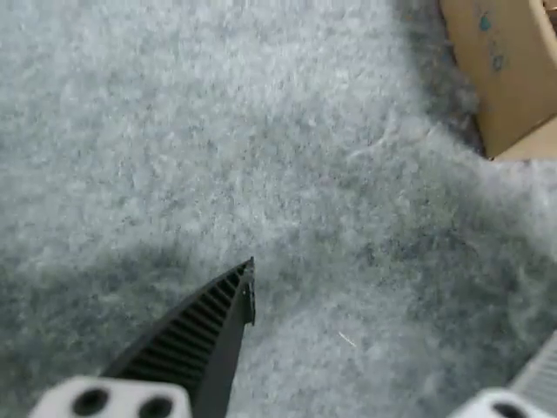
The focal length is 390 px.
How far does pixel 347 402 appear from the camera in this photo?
0.15 metres

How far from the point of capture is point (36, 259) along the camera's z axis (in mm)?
152

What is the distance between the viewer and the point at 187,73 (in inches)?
7.59

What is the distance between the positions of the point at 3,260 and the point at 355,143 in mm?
157

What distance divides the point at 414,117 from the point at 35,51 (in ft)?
0.61

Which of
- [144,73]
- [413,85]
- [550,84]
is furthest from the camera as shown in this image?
[413,85]

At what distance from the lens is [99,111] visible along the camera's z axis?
0.585 feet

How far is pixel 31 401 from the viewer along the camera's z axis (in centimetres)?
13.5

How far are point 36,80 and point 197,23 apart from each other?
0.08 metres

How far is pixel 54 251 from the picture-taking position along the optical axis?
0.15 meters

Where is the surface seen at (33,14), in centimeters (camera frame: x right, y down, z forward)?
(-12.1, -9.5, 19.3)

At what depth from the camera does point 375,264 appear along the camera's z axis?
17.0 cm

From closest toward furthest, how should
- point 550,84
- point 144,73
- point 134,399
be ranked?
point 134,399, point 550,84, point 144,73

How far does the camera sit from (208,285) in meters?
0.12

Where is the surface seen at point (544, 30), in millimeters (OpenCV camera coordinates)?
(109, -72, 160)

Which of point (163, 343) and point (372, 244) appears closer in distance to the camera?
point (163, 343)

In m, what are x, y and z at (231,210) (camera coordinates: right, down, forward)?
(-0.021, 0.001, 0.170)

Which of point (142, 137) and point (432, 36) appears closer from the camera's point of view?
point (142, 137)

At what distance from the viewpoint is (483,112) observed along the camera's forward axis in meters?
0.20

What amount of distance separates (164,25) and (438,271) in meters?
0.18

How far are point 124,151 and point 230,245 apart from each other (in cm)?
6.3

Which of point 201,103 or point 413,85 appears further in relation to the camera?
point 413,85

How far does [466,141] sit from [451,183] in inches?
1.06
